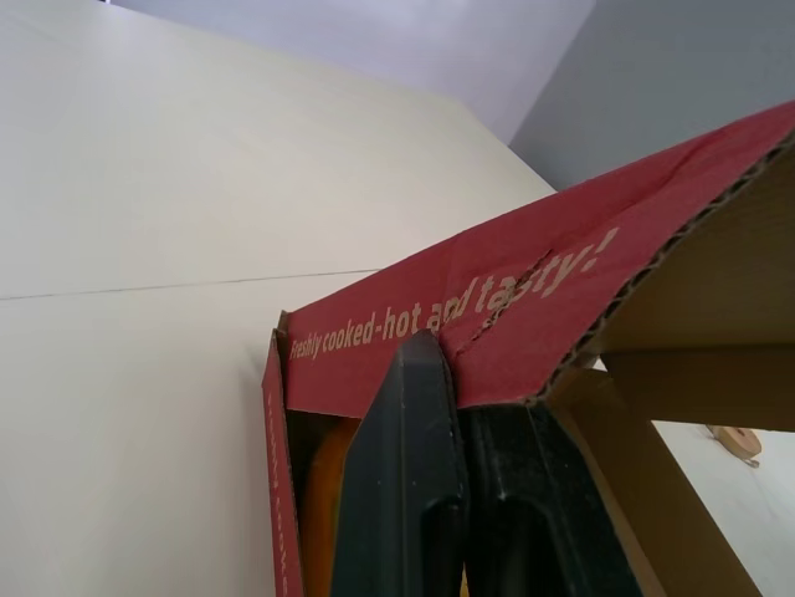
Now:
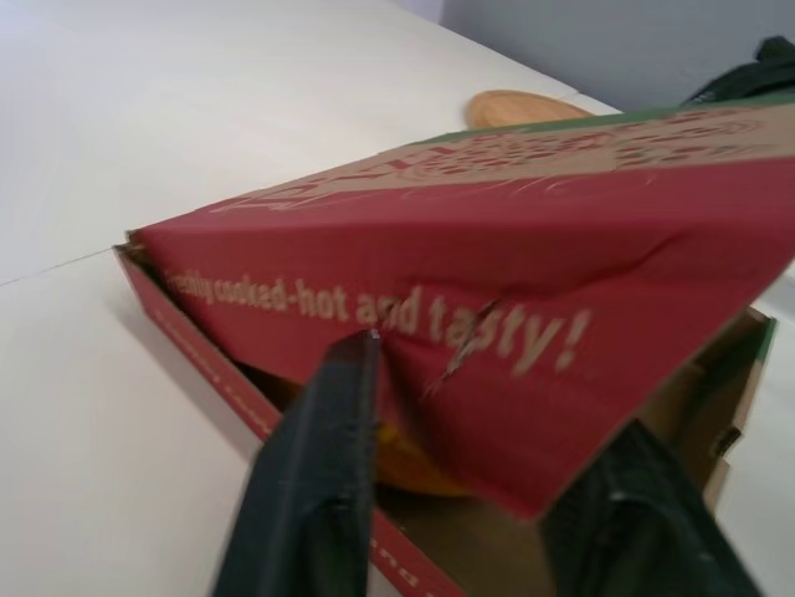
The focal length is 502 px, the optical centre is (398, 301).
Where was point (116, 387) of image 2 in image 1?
[92, 423]
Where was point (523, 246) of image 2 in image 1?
on the gripper
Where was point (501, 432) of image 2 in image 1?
on the gripper
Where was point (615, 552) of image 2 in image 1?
on the gripper
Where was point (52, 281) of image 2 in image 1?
[76, 300]
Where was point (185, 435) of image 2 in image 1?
[138, 494]
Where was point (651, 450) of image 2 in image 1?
on the gripper
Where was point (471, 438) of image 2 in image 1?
on the gripper
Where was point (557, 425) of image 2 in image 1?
on the gripper
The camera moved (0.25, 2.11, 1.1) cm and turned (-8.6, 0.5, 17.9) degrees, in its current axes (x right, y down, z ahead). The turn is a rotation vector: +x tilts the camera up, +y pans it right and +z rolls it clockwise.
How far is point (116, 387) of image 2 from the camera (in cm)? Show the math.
Match in image 1: (92, 423)
Lens distortion: small
With the camera's turn undone = (92, 423) rotated by (8.6, -0.5, -17.9) degrees = (137, 432)
Shift in y = 432 - 387 = 45 px
Pixels from centre = 432 - 301 = 131 px
Depth = (focal length * move down - pixels from centre * move ahead) / shift = (502 * 2.11 - 131 * 1.1) / 45 = (1059.22 - 144.1) / 45 = 915.12 / 45 = 20.3 cm
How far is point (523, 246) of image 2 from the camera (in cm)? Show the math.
Match in image 1: it moves with the camera, so can't triangulate
Depth: about 7.0 cm
